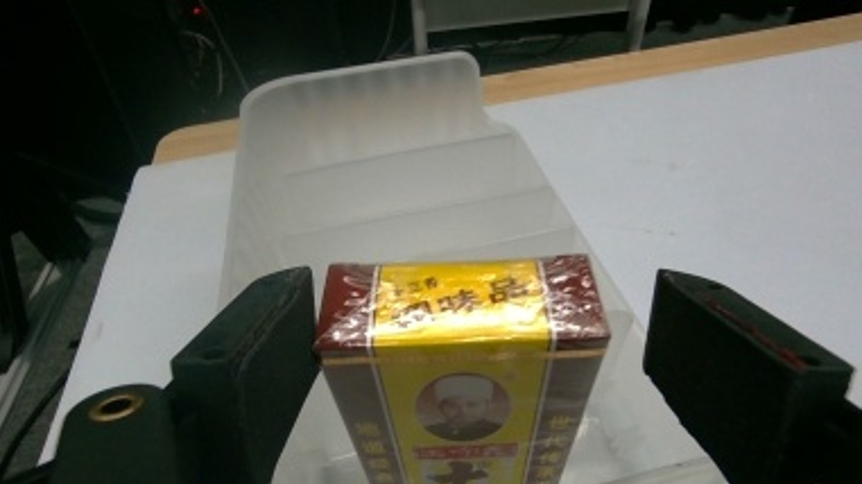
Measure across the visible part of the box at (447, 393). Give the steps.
Real size ≈ 5.6 cm
Endpoints: (336, 399), (591, 387)
Apparent size = √((591 − 336)² + (399 − 387)²) = 255 px
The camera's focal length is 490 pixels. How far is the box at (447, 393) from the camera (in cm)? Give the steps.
Distance from the camera = focal length × real size / apparent size = 490 × 5.6 / 255 = 10.8 cm
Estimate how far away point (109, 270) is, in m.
0.297
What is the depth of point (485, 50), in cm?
186.8
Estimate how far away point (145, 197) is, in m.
0.346
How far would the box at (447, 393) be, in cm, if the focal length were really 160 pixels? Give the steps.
Distance from the camera = focal length × real size / apparent size = 160 × 5.6 / 255 = 3.5 cm
